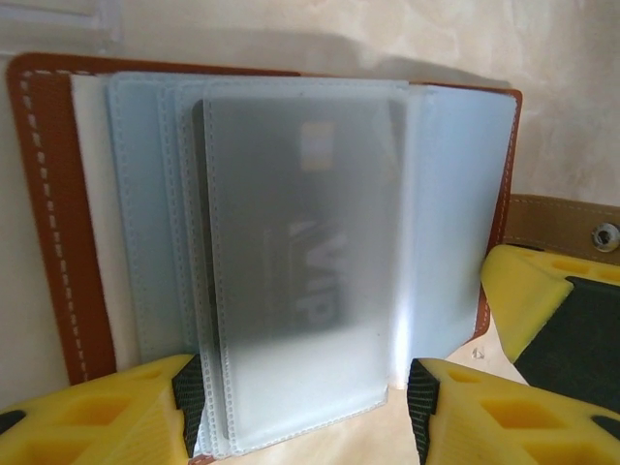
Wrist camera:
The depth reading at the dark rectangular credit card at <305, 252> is ten centimetres.
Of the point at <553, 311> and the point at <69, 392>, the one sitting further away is the point at <553, 311>.
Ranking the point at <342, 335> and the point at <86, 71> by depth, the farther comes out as the point at <342, 335>.
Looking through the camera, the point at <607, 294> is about ten centimetres away.
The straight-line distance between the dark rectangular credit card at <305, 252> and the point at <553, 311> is eight centimetres.
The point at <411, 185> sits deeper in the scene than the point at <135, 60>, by three centimetres.
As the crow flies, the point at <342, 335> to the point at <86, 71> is nine centimetres.
